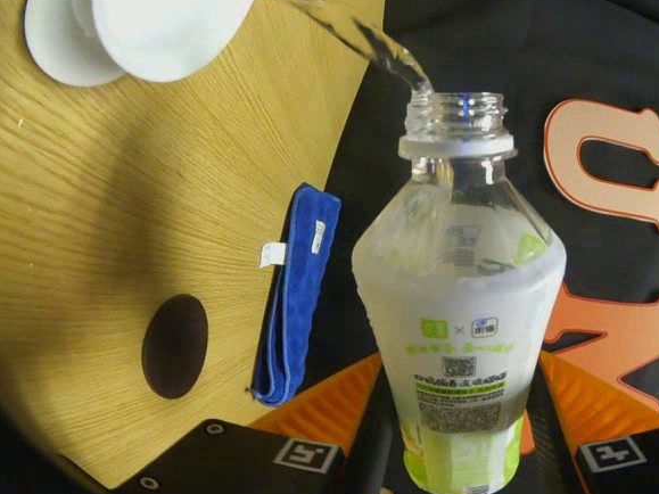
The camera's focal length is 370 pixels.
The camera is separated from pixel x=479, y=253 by 3.2 in.
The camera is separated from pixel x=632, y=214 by 17.6 in.
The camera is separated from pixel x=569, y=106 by 19.4 in.
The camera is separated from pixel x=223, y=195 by 12.3 in.
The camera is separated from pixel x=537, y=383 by 4.2 in.
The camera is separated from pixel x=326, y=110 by 19.5 in.
